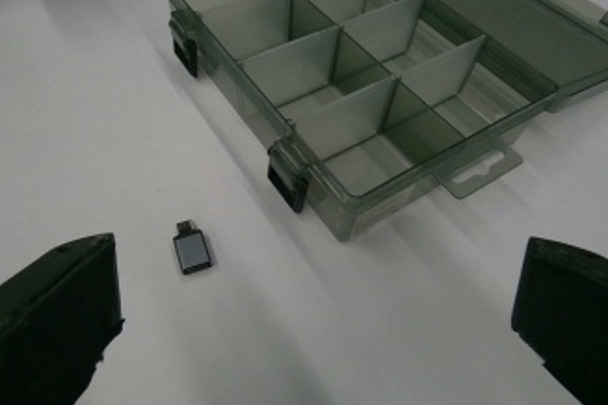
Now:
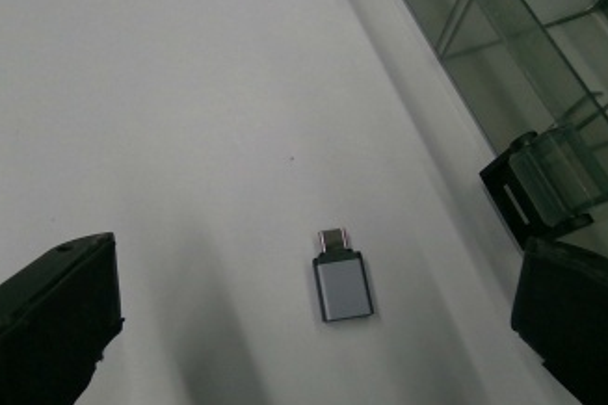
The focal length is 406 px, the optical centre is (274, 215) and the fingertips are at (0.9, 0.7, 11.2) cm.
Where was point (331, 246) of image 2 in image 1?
[184, 230]
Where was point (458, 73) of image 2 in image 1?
[252, 127]
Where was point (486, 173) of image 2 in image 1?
[269, 174]
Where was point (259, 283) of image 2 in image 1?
[141, 259]
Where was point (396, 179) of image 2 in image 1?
[223, 188]
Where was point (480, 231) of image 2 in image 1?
[274, 208]
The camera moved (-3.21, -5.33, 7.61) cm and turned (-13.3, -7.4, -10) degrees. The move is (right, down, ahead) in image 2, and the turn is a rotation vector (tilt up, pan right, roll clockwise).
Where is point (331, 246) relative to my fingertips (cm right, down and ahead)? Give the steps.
Same point in image 1: (184, 230)
Lens distortion: small
Without the rotation = (184, 230) rotated by (13.3, 7.4, 10) degrees = (243, 124)
Parallax in y = 124 − 246 = -122 px
Pixels from centre = 124 − 215 = -91 px
Depth = (focal length × move down − pixels from centre × move ahead) ÷ parallax = (406 × (-5.33) − (-91) × 7.61) ÷ (-122) = (-2163.98 − (-692.51)) ÷ (-122) = -1471.47 ÷ (-122) = 12.1 cm
Right of the camera = (x − centre x) × depth ÷ focal length = (331 − 274) × 12.1 ÷ 406 = 1.7 cm
Down from the camera = (y − centre y) × depth ÷ focal length = (246 − 215) × 12.1 ÷ 406 = 0.9 cm
From the fingertips = (right, down, depth) − fingertips = (1.7, 0.9, 12.1) − (0.9, 0.7, 11.2) = (0.8, 0.2, 0.9) cm
Is that point where the fingertips would close? maybe
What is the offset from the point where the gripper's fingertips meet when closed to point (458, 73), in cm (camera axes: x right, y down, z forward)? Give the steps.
Same point in image 1: (252, 127)
Lens distortion: small
Without the rotation = (252, 127) rotated by (13.3, 7.4, 10) degrees = (331, 23)
Parallax in x = 331 − 458 = -127 px
Pixels from centre = 331 − 274 = 57 px
Depth = (focal length × move right − pixels from centre × move ahead) ÷ parallax = (406 × (-3.21) − 57 × 7.61) ÷ (-127) = (-1303.26 − 433.77) ÷ (-127) = -1737.03 ÷ (-127) = 13.7 cm
Right of the camera = (x − centre x) × depth ÷ focal length = (458 − 274) × 13.7 ÷ 406 = 6.2 cm
Down from the camera = (y − centre y) × depth ÷ focal length = (73 − 215) × 13.7 ÷ 406 = -4.8 cm
From the fingertips = (right, down, depth) − fingertips = (6.2, -4.8, 13.7) − (0.9, 0.7, 11.2) = (5.3, -5.5, 2.5) cm
Is that point where the fingertips would close? no
